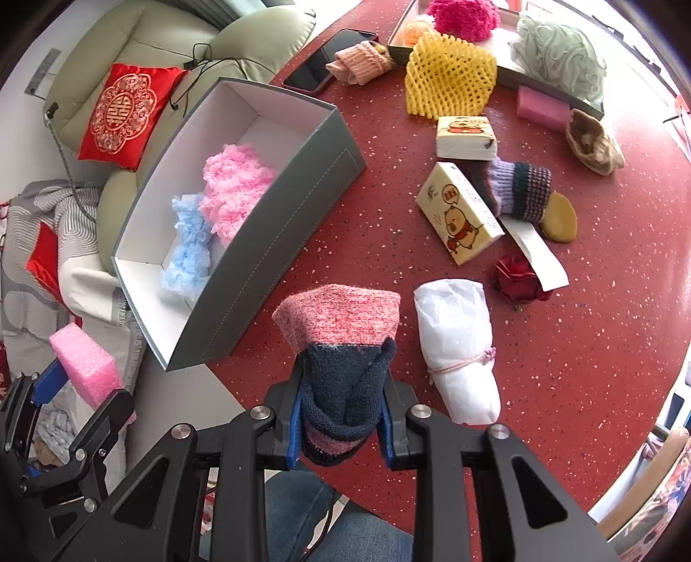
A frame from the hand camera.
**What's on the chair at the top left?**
A red cushion with a gold design

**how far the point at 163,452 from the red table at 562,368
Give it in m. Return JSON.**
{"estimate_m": 0.300}

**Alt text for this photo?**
Robot grippers work over a speckled red table scattered with small household items and a grey box.

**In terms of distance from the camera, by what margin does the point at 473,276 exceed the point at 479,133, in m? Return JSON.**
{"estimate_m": 0.054}

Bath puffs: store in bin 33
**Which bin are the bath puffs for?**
The bath puffs go in bin 33.

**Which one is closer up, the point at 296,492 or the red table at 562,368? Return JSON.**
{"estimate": "red table at 562,368"}

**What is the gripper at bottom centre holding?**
A folded pink and dark blue fabric item, like a sock

